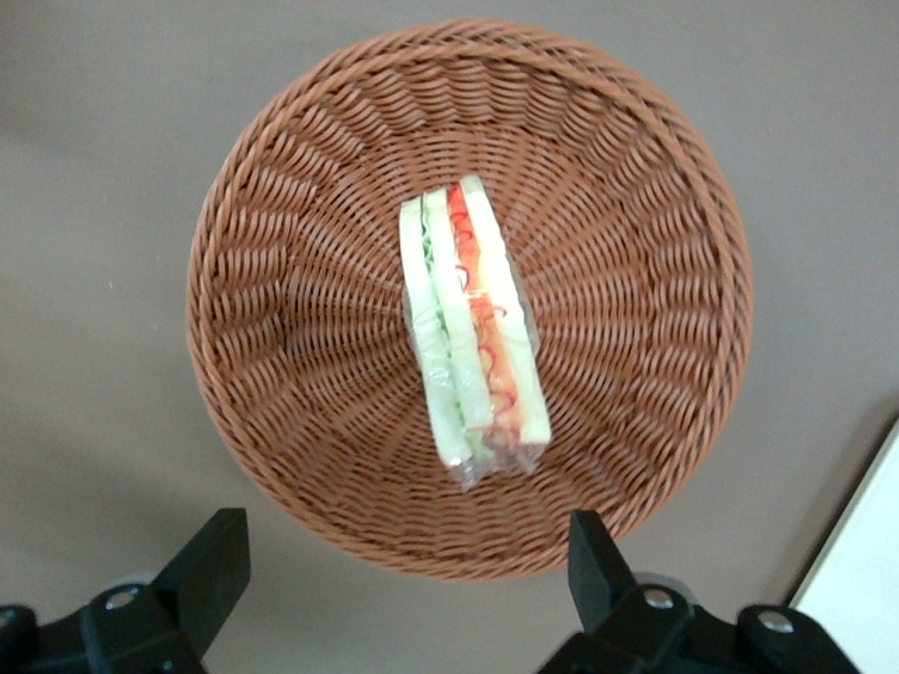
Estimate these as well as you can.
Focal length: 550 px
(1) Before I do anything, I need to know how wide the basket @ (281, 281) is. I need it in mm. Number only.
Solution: 286
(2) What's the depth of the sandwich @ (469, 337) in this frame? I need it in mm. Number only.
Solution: 234
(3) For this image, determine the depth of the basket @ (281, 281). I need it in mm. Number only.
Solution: 324
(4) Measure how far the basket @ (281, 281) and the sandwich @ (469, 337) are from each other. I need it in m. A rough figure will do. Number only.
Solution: 0.15
